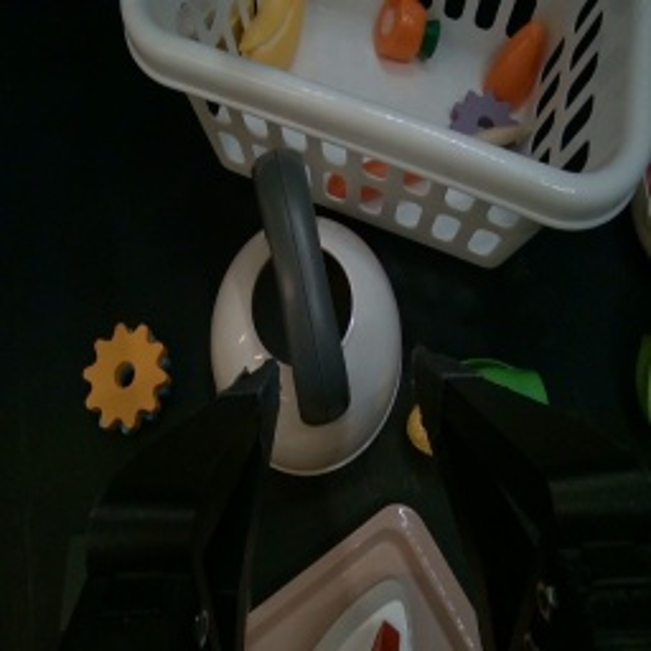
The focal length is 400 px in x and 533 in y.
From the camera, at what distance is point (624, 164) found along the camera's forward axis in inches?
7.05

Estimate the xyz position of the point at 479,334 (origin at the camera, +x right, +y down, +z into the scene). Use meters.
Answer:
(0.105, 0.004, 0.272)

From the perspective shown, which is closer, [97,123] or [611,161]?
[611,161]

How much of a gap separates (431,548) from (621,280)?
0.20 metres

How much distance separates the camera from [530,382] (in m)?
0.23

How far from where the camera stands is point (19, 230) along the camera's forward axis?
0.30m

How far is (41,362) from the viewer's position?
0.891 ft

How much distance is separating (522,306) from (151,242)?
0.888 ft

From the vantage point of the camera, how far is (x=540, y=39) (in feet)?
0.97

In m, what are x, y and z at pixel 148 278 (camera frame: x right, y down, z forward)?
(-0.128, -0.026, 0.288)

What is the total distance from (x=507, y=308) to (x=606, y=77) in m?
0.11

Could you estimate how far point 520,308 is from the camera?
27.7cm

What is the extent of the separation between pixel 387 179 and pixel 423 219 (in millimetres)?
36

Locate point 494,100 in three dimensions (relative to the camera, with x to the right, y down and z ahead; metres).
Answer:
(0.134, -0.134, 0.313)

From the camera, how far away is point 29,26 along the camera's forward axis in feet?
1.22

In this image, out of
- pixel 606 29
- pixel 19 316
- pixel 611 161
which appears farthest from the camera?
pixel 19 316

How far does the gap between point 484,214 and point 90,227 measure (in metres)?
0.28

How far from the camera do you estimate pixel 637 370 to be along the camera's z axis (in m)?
0.26

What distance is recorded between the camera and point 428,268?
0.940 ft

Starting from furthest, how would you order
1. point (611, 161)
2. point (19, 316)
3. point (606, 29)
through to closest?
point (19, 316) > point (606, 29) > point (611, 161)

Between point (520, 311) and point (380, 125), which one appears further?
point (520, 311)

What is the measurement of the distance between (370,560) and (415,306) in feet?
0.42

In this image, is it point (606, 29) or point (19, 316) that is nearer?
point (606, 29)
